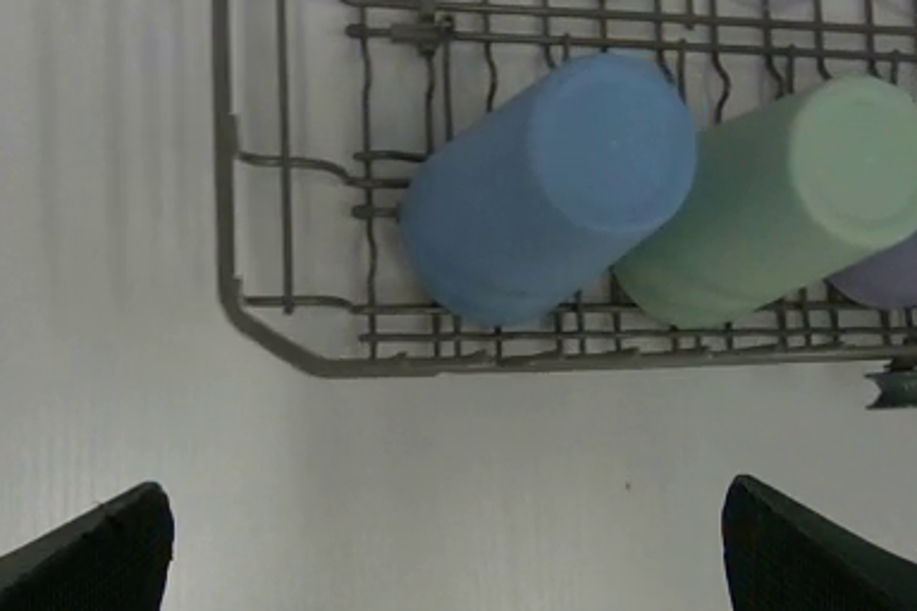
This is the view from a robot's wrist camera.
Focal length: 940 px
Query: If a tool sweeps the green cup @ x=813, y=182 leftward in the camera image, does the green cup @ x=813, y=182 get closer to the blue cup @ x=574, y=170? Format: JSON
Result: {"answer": "yes"}
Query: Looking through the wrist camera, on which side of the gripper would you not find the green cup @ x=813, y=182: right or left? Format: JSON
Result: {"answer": "left"}
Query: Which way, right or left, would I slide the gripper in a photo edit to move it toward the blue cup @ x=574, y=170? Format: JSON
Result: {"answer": "right"}
